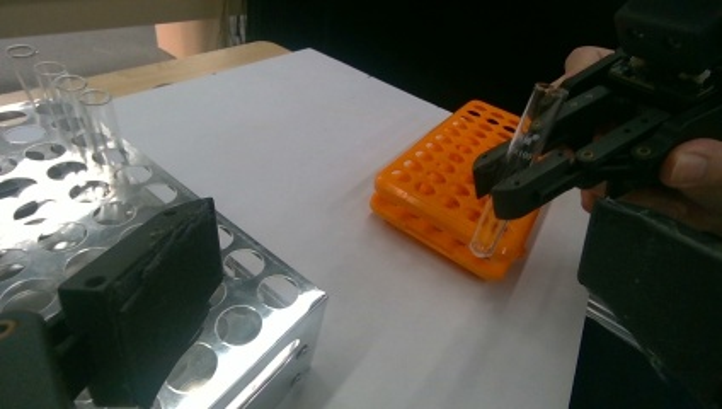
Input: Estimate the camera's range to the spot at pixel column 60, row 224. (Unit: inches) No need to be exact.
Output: 7 in.
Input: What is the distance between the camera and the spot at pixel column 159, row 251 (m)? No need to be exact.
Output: 0.07 m.
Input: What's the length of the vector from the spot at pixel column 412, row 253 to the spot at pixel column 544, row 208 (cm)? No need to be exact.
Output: 18 cm.
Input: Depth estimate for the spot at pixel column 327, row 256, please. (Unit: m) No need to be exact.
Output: 0.29 m.
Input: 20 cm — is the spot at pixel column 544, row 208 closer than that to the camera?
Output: No.
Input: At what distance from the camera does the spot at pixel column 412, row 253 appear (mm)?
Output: 311 mm.
